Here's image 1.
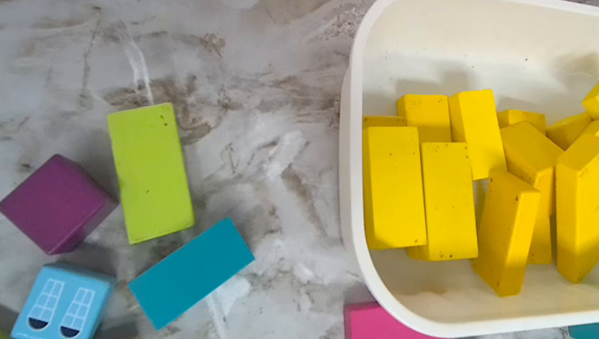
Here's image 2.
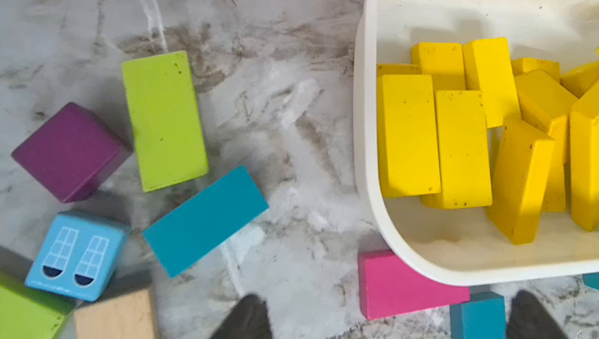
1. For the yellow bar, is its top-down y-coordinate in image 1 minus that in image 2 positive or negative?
Positive.
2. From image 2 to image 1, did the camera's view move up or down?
Up.
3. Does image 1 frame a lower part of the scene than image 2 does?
No.
